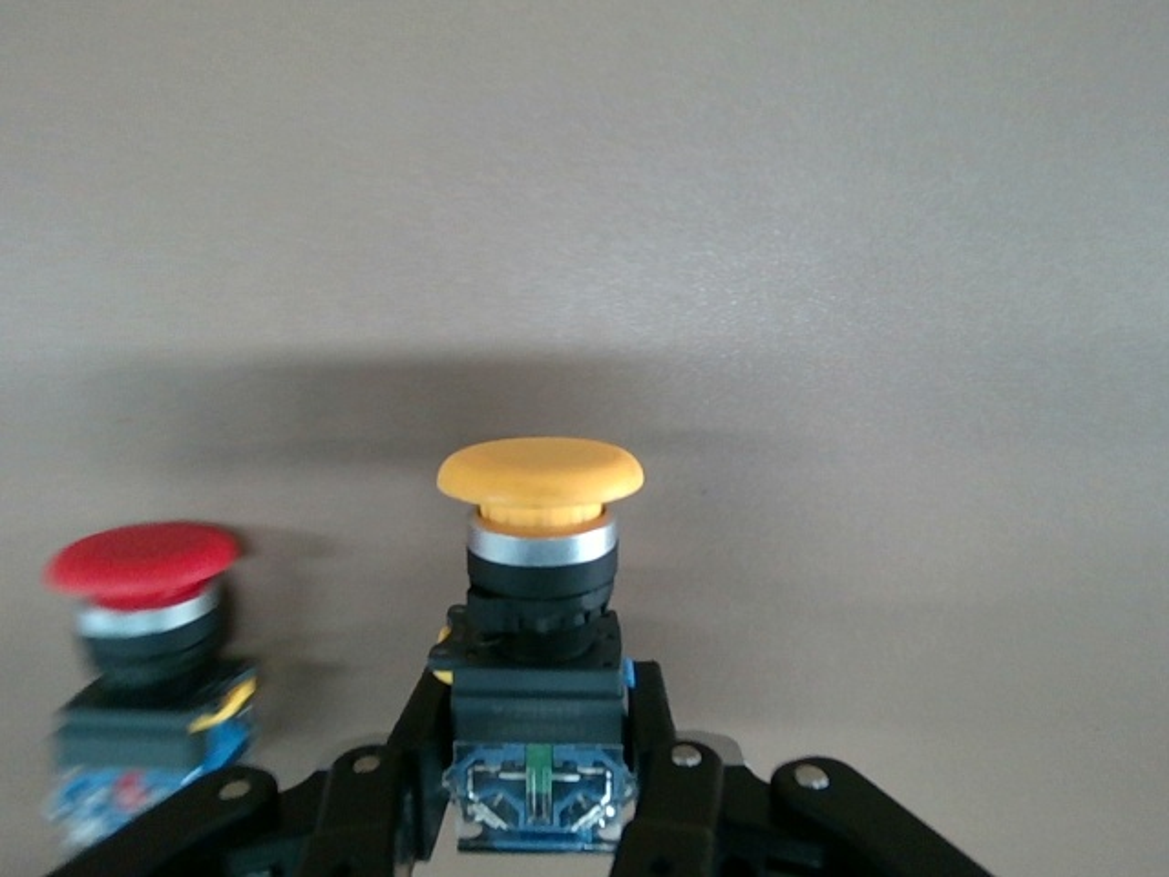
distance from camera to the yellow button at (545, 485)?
13.3 cm.

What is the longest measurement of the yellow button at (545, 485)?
4.0 cm.

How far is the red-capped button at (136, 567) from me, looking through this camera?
16.7 cm.

